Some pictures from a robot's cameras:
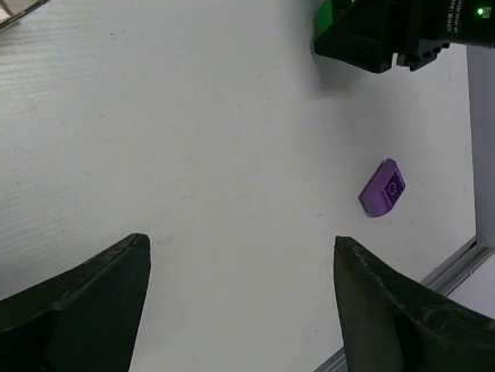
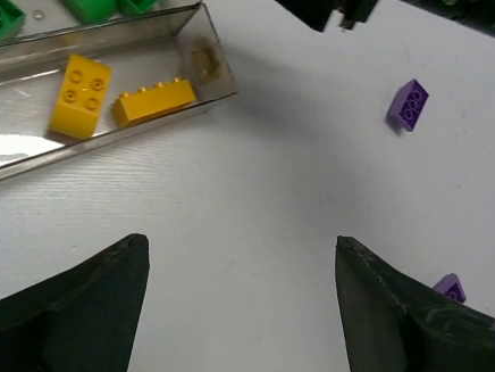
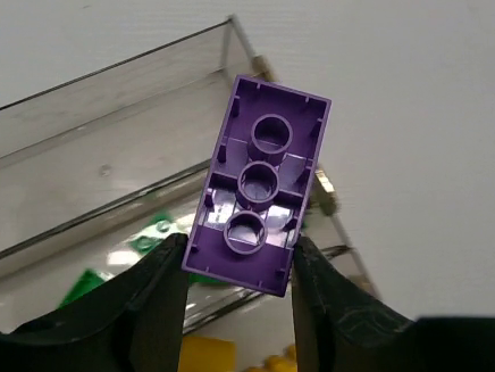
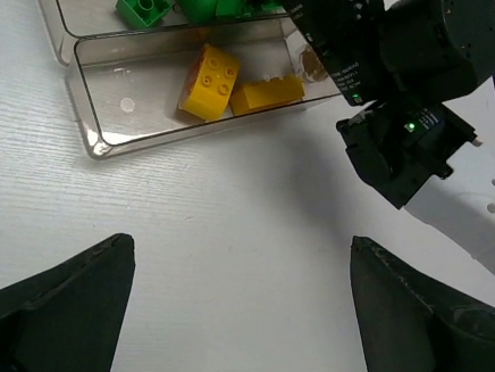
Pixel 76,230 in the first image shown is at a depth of 28.6 cm.
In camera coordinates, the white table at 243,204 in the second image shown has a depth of 44.1 cm.
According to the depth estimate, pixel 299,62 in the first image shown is 40.5 cm from the camera.
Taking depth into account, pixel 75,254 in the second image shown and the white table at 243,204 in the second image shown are 16.2 cm apart.
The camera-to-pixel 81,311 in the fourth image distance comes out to 10.6 cm.
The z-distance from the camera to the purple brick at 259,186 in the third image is 13.7 cm.
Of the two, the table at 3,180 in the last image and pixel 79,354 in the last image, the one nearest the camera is pixel 79,354 in the last image.
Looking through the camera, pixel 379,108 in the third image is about 34.9 cm away.
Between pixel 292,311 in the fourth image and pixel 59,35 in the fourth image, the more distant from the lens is pixel 292,311 in the fourth image.
